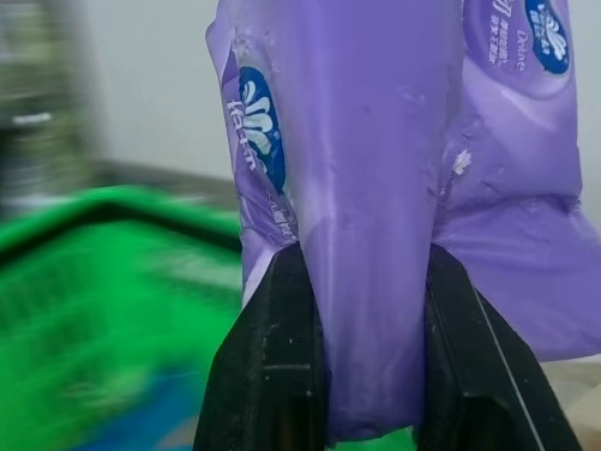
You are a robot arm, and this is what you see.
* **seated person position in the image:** Not in view.
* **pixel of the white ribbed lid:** White ribbed lid not found.
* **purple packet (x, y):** x=415, y=148
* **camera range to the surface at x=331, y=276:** 66 mm.
